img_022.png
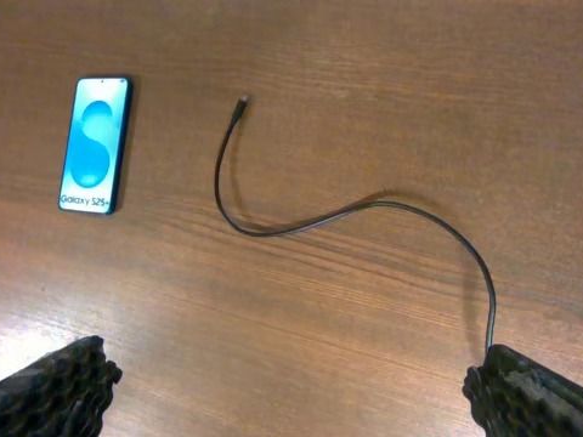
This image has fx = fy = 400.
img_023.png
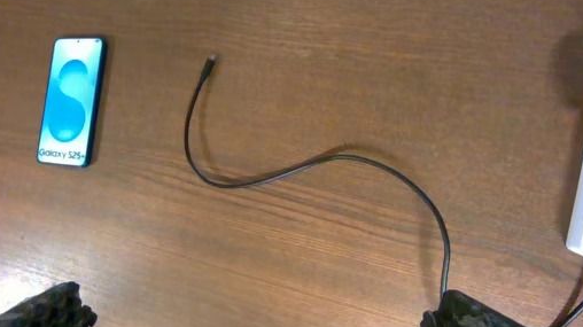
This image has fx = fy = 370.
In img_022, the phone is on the left.
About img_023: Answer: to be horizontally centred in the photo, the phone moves right.
